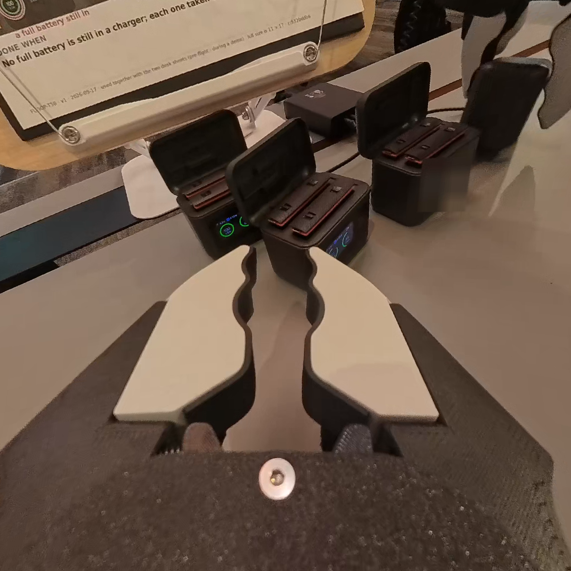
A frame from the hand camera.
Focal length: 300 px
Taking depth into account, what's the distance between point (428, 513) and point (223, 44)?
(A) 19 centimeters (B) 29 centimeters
B
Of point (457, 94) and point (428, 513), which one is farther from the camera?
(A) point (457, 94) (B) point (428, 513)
A
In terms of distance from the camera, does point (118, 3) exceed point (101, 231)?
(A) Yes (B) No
B
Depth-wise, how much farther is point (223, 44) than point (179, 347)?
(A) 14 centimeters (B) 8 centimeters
A
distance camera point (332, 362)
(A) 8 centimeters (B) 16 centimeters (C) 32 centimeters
A
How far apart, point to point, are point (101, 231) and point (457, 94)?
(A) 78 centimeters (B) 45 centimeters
B
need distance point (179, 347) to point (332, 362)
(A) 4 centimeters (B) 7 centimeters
A
